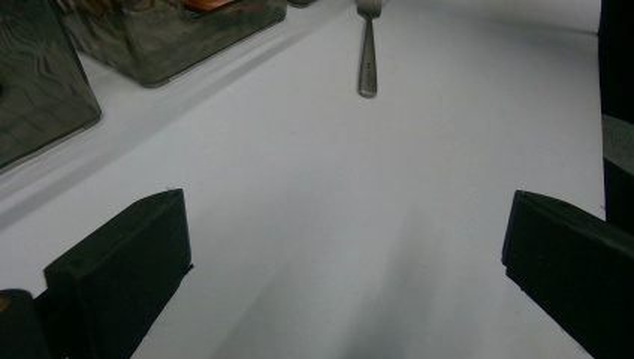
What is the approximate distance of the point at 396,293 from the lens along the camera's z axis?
133mm

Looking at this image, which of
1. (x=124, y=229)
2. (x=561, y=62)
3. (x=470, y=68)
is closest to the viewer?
(x=124, y=229)

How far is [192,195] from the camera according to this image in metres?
0.155

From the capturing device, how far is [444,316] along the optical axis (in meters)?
0.129

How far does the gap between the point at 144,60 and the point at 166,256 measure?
0.155 m

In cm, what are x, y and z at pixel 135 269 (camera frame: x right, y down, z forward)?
(-3.8, 1.9, 6.8)

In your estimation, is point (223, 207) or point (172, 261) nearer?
point (172, 261)

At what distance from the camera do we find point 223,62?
0.762 ft

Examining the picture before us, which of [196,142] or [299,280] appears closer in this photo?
[299,280]

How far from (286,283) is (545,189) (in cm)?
15.6

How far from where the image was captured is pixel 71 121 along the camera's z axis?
16.7 centimetres

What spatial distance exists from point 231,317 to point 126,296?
62 mm

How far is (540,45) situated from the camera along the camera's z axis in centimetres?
31.1

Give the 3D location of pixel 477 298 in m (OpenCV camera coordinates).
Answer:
(0.068, 0.051, 0.136)

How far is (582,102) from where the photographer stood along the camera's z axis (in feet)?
0.821

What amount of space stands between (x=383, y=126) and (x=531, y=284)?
142 millimetres

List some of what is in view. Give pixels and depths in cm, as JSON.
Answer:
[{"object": "metal fork", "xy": [365, 51], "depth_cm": 25.9}]

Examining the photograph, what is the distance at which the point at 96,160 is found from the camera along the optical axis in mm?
162
